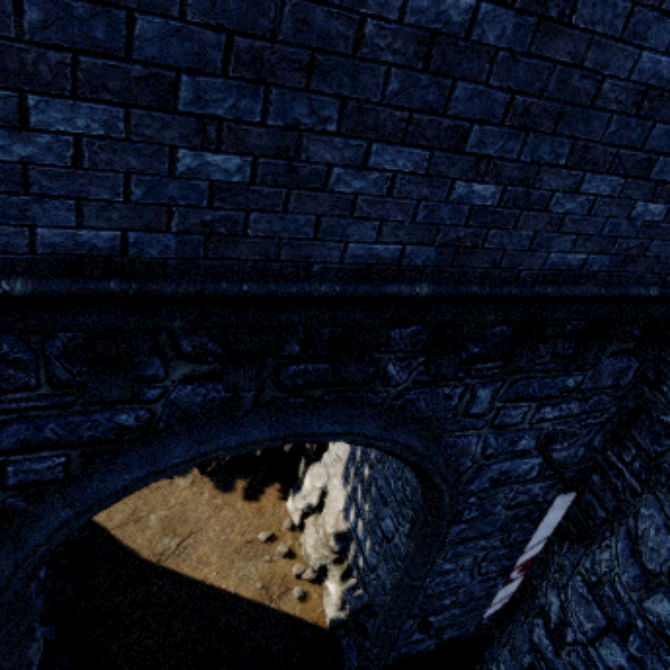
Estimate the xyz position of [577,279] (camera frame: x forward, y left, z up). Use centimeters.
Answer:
(550, -228, 52)

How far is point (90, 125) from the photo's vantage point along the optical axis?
11.8 feet

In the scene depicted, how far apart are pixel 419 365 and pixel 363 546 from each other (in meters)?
5.74

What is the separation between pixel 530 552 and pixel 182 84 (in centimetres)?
690

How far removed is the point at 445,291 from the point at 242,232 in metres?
1.70

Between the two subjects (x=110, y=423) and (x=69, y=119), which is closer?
(x=69, y=119)

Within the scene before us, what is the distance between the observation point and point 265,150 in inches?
155

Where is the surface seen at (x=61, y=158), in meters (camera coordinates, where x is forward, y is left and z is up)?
(3.67, 1.42, 0.95)

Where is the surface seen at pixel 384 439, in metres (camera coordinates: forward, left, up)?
(6.53, -0.57, -1.09)

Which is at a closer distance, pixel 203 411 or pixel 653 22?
pixel 653 22

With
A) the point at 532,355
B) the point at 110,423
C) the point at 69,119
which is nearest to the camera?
the point at 69,119

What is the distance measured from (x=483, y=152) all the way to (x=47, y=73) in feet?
8.68

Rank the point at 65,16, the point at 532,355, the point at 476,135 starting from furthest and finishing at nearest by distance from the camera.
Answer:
1. the point at 532,355
2. the point at 476,135
3. the point at 65,16

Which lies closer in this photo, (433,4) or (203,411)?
(433,4)

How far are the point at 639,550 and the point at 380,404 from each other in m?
4.12

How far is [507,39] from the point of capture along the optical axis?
3866 millimetres

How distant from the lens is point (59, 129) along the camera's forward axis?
3.57 metres

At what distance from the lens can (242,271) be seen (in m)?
4.44

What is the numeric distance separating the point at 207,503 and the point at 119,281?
10.3 metres

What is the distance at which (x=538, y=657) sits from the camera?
29.7 feet

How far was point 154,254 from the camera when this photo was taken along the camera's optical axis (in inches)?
165

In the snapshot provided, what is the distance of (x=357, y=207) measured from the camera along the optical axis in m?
4.36

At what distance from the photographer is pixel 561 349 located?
22.7 ft
